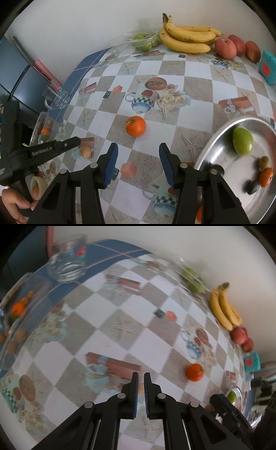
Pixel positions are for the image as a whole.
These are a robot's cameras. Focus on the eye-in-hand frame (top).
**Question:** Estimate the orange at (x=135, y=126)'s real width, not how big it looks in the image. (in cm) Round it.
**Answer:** 4 centimeters

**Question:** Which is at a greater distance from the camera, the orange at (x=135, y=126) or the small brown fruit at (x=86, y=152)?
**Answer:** the small brown fruit

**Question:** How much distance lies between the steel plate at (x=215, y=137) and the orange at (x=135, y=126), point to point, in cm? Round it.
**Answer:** 13 centimeters

